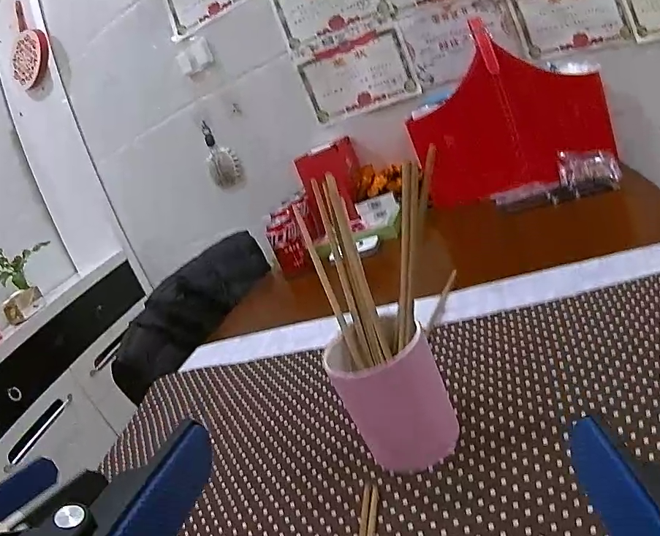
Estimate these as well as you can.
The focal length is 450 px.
1. Relative to the camera, is the pink cup at (395, 403) nearer than the spot at (134, 327)? Reply YES or NO.
YES.
2. Camera distance of the spot at (225, 219)?
52.4 inches.
3. What distance separates the spot at (476, 476) from the spot at (104, 223)?
59.6 inches.
4. Find out if the spot at (300, 479) is farther than 8 inches from the camera
Reply YES or NO.
YES.
5. So how far away from us is the spot at (104, 223) in this picture?
57.6 inches.
